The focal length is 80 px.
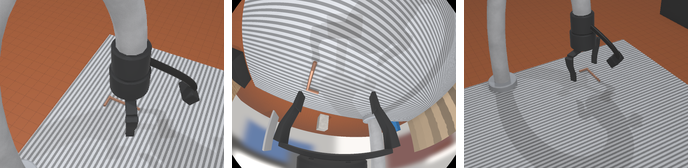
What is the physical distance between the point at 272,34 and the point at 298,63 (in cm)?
8.1

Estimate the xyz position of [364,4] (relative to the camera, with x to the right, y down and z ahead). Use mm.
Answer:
(28, -106, 71)

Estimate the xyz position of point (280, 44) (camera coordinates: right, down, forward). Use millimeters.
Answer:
(-115, -71, 105)

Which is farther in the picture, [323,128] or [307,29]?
[323,128]

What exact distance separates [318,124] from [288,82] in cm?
165.6

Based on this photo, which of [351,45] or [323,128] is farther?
[323,128]

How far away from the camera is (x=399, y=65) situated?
14.1 centimetres

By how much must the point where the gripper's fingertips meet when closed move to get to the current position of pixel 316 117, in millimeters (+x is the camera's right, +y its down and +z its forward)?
(-696, 860, 1793)

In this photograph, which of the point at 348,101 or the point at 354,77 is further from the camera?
the point at 348,101

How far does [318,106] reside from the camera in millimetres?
251

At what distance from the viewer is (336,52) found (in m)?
0.127

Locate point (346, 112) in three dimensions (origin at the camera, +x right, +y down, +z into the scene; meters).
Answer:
(0.009, 0.101, 0.281)

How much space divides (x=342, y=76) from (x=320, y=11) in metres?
0.123

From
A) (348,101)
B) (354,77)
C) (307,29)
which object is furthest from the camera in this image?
(348,101)

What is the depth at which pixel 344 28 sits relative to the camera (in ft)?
0.325

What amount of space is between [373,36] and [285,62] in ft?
0.552

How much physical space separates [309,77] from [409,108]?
44.3 centimetres

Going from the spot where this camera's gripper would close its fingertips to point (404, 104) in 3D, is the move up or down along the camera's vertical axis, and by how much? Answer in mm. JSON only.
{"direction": "down", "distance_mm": 67}

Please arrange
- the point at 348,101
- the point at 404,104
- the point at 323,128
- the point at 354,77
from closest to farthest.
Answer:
the point at 354,77
the point at 348,101
the point at 404,104
the point at 323,128

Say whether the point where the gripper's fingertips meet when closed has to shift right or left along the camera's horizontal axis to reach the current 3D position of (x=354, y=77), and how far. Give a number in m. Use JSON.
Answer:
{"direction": "right", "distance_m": 0.034}

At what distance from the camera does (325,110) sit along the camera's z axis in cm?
26.9

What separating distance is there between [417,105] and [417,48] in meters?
0.346

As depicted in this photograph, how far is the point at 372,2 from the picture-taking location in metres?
0.067

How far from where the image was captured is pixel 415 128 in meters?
0.425

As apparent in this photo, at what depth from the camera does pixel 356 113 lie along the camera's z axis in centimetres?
29.1

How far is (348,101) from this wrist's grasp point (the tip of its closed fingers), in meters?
0.112

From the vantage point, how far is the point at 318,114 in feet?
5.686
